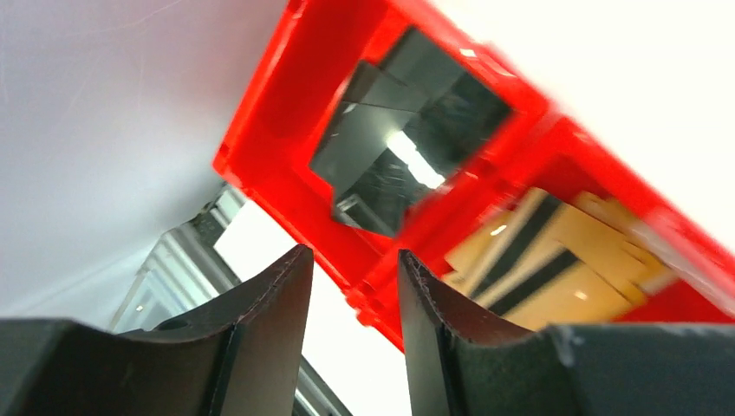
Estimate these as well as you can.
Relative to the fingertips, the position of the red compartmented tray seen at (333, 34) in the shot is higher.
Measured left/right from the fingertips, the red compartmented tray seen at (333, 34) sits 1.4 cm left.
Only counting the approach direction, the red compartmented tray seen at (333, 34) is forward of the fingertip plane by 12.1 cm.
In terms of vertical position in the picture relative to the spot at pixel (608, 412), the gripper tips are further up.
